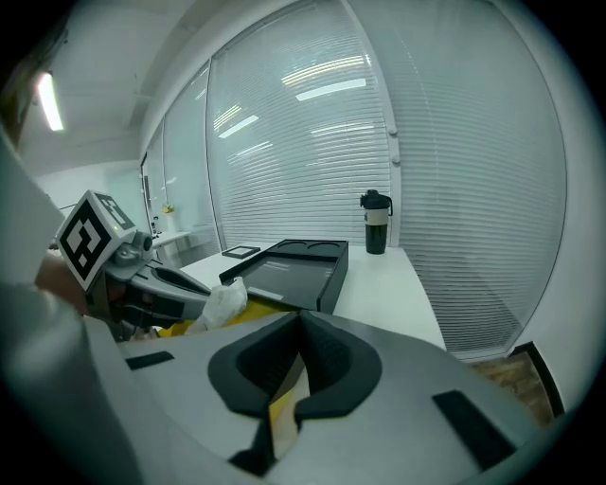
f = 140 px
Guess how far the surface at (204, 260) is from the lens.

around 54.9 centimeters

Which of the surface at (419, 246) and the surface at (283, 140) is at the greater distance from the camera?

the surface at (283, 140)

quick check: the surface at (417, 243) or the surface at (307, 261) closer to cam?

the surface at (307, 261)

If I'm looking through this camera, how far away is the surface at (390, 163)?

around 41.8 centimeters

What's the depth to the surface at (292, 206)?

around 64.5 centimeters

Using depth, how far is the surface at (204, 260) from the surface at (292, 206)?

around 46.1 centimeters

